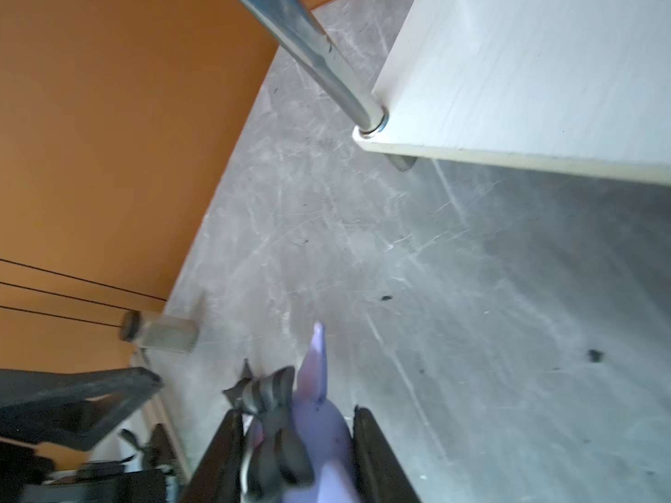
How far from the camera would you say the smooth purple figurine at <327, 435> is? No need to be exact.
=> The camera is 8 centimetres from the smooth purple figurine at <327, 435>.
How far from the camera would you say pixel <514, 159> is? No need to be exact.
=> The camera is 21 centimetres from pixel <514, 159>.
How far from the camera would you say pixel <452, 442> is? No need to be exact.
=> The camera is 23 centimetres from pixel <452, 442>.
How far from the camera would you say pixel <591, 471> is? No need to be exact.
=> The camera is 19 centimetres from pixel <591, 471>.
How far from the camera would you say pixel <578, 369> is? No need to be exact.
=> The camera is 21 centimetres from pixel <578, 369>.
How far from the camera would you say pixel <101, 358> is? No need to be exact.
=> The camera is 57 centimetres from pixel <101, 358>.
